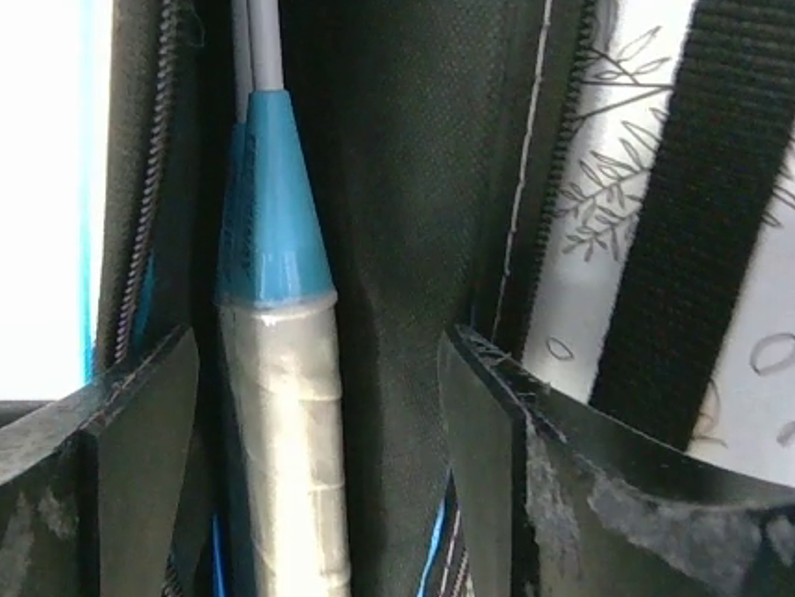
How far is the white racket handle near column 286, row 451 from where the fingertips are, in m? It measures 0.022 m.
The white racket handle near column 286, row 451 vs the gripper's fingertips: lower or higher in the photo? The white racket handle near column 286, row 451 is lower in the photo.
